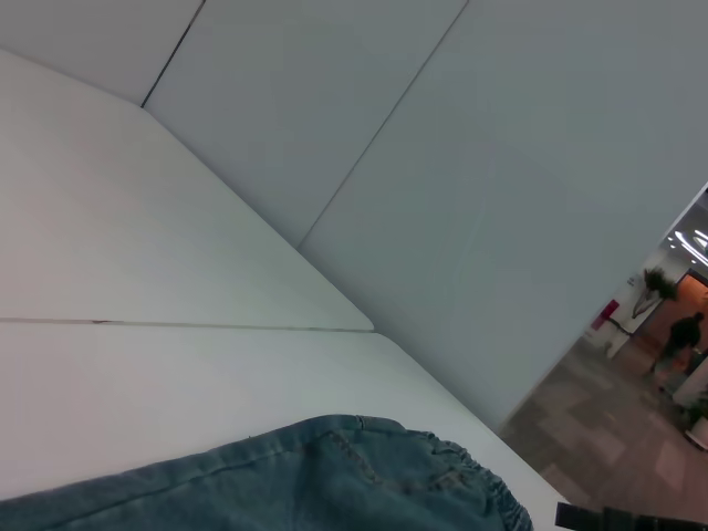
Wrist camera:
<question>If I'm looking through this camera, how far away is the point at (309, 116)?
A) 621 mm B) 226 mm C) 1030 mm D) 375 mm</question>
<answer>C</answer>
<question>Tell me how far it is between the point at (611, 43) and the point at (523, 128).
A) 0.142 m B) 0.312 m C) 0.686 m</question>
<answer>A</answer>
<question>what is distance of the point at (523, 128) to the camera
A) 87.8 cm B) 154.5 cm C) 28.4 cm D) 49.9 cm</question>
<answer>A</answer>
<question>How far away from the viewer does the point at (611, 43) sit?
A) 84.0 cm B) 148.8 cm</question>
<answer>A</answer>
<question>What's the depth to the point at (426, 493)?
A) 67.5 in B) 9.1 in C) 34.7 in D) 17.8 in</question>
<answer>D</answer>
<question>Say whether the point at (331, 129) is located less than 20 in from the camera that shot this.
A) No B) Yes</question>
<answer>A</answer>
